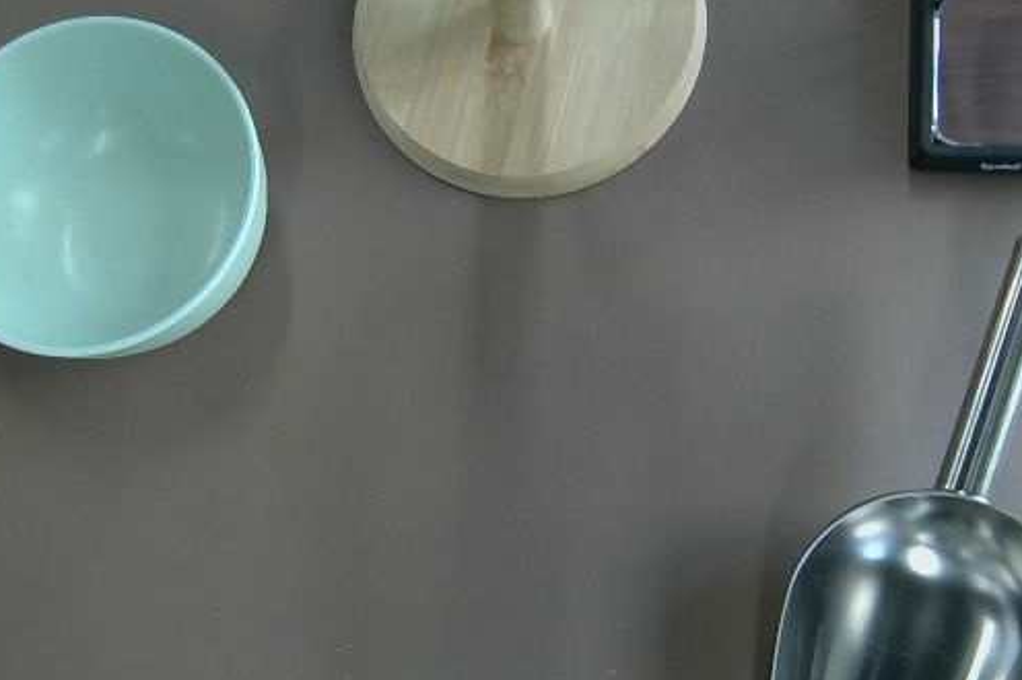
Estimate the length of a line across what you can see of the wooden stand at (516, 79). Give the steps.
Physical span ≈ 14.0 cm
Opposite edges: (361, 79), (695, 79)
Span in pixels = 695 - 361 = 334 px
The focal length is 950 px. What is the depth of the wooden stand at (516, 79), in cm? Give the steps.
Depth = focal length · physical span / span in pixels = 950 · 14.0 / 334 = 39.8 cm
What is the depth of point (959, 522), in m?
0.332
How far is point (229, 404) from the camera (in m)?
0.397
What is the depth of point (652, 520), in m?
0.378
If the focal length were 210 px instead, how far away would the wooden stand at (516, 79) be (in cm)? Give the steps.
Depth = focal length · physical span / span in pixels = 210 · 14.0 / 334 = 8.8 cm
